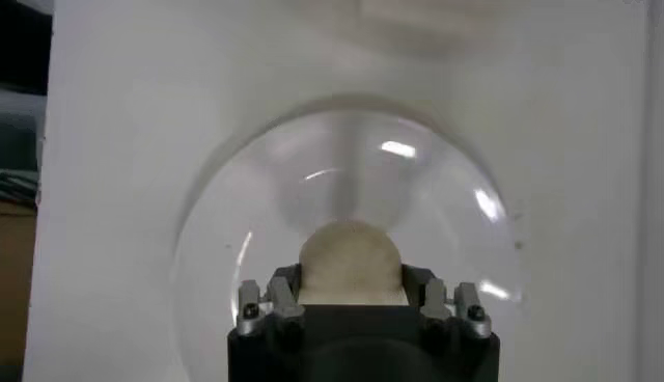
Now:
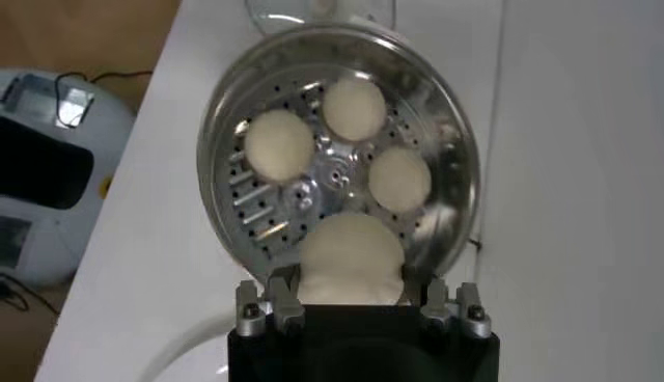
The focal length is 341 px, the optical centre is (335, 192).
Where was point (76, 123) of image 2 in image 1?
out of view
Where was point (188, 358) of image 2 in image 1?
[241, 167]
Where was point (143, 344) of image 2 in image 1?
[173, 160]
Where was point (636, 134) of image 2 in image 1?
out of view
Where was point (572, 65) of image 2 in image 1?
out of view
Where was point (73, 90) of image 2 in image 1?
out of view
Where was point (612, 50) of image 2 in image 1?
out of view
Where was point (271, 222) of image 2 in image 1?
out of view
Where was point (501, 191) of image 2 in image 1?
out of view
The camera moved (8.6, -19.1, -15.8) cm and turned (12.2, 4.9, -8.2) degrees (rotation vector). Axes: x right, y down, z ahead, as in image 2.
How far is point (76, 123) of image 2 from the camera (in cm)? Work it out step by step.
Match in image 1: out of view, so can't triangulate
Estimated depth ≈ 97.5 cm
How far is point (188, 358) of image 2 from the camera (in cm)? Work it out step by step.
Match in image 1: (241, 167)
Lens distortion: small
Corrected for the turn = (241, 167) rotated by (-12.2, -4.9, 8.2) degrees = (208, 224)
Shift in y = 224 − 358 = -134 px
Pixels from centre = 224 − 192 = 32 px
Depth = (focal length × move down − pixels from centre × move ahead) ÷ shift = (341 × (-19.1) − 32 × (-15.8)) ÷ (-134) = (-6513.1 − (-505.6)) ÷ (-134) = -6007.5 ÷ (-134) = 44.8 cm
